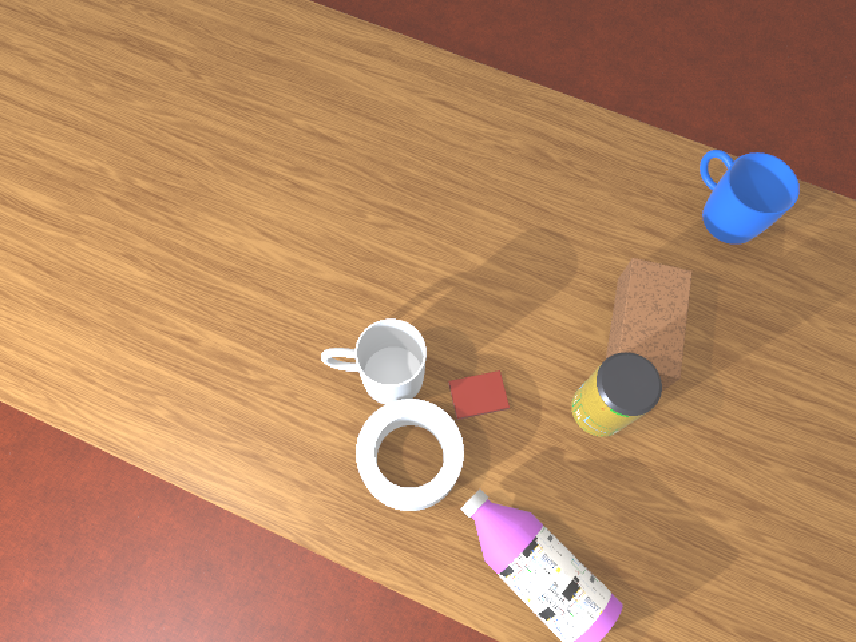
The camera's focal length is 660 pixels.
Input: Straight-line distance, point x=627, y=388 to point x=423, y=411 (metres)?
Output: Approx. 0.216 m
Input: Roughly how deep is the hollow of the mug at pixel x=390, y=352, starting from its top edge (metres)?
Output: Approx. 0.086 m
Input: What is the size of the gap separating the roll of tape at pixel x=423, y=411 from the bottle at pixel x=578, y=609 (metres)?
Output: Approx. 0.021 m
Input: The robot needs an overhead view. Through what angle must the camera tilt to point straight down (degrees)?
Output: Approx. 20°
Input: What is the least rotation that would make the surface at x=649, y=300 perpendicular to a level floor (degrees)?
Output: Approx. 90°
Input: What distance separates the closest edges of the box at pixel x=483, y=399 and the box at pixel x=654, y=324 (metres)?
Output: Approx. 0.119 m
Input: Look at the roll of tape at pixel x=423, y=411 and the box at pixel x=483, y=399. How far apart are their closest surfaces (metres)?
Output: Approx. 0.012 m
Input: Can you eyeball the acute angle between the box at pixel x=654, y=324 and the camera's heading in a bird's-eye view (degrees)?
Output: Approx. 11°
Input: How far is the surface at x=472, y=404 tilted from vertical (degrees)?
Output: Approx. 90°
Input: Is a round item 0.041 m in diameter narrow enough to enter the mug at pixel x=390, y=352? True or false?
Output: True
